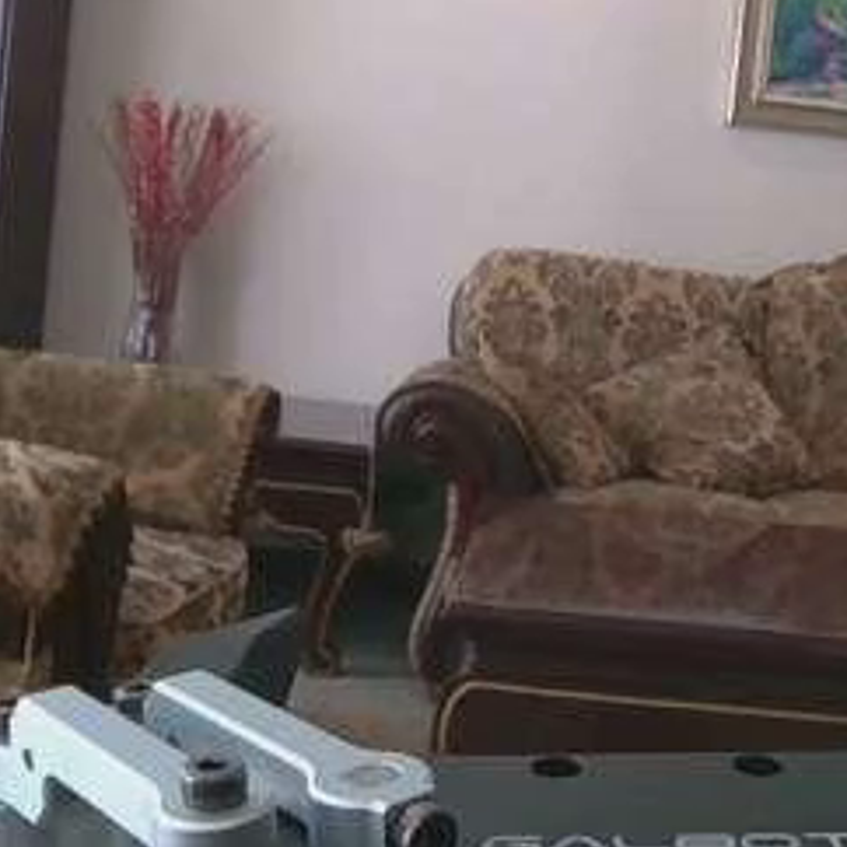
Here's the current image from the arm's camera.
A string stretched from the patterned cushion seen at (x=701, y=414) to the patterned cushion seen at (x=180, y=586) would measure 155.5 cm.
